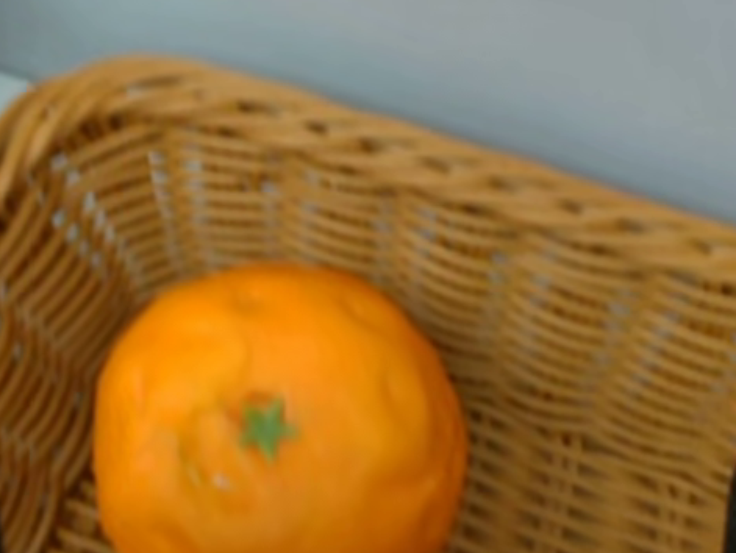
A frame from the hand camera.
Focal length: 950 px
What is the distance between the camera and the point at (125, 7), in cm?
about 27.4 cm

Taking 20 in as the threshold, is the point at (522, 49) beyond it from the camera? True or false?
false

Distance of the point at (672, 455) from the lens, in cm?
about 27.0 cm

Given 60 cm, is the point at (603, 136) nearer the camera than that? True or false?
true

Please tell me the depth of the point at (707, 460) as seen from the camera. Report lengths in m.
about 0.267 m

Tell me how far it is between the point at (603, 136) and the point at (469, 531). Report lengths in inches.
about 4.4 in

